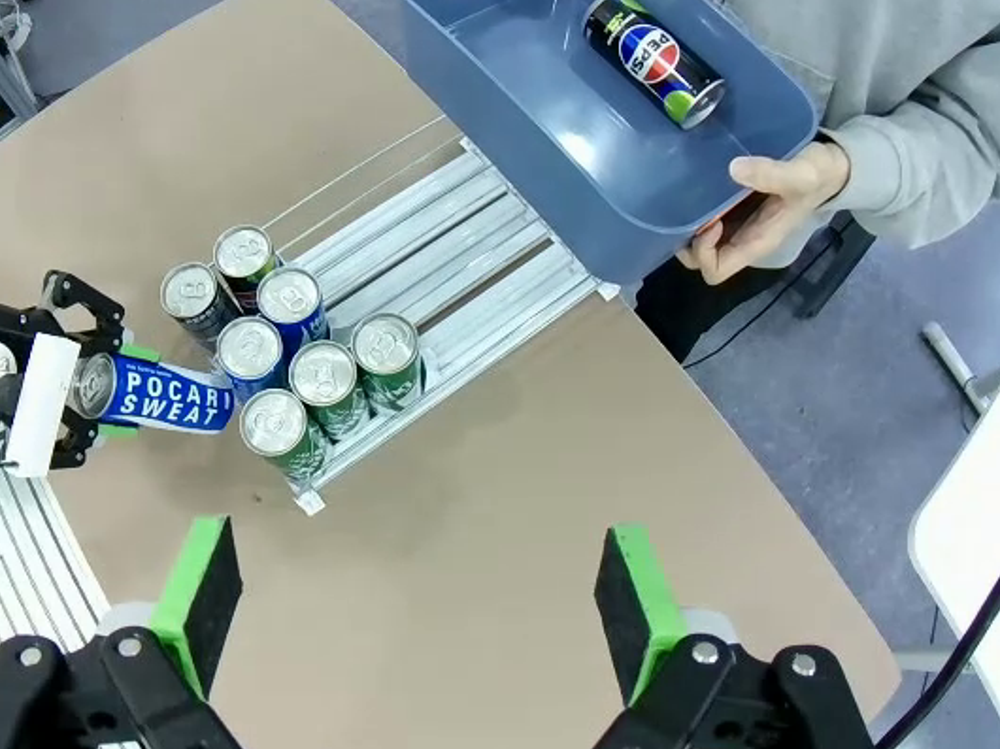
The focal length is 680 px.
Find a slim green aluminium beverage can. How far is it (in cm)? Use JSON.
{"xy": [383, 336], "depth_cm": 52.0}
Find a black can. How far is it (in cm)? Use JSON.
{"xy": [640, 48], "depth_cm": 47.1}
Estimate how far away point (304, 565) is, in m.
0.598
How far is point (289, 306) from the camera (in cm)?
53.2
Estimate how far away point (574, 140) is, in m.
0.510
